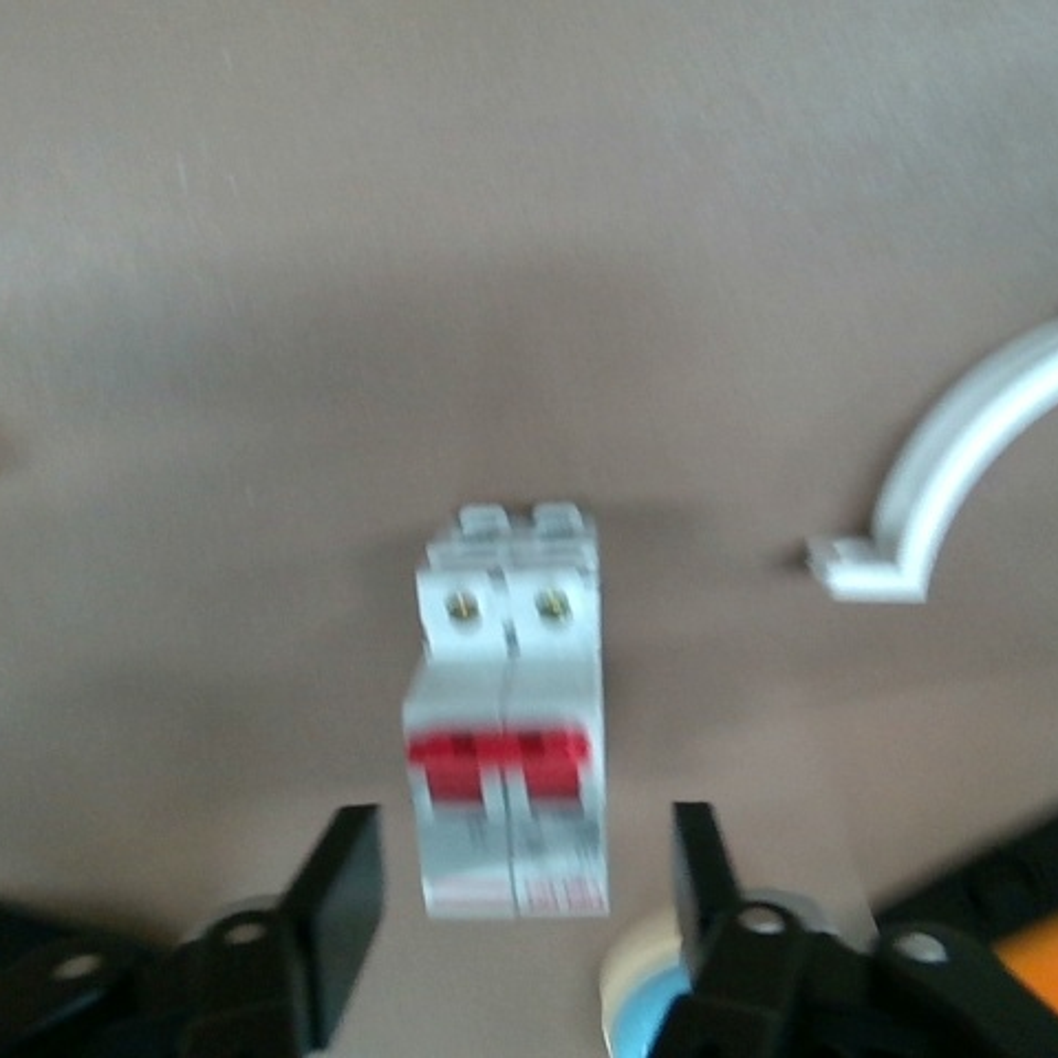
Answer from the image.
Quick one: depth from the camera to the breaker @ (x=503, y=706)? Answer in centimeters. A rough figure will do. The breaker @ (x=503, y=706) has a depth from the camera of 16 cm.
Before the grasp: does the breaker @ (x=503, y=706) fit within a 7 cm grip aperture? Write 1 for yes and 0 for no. 1
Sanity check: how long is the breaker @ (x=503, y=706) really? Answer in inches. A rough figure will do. The overall length of the breaker @ (x=503, y=706) works out to 4 in.
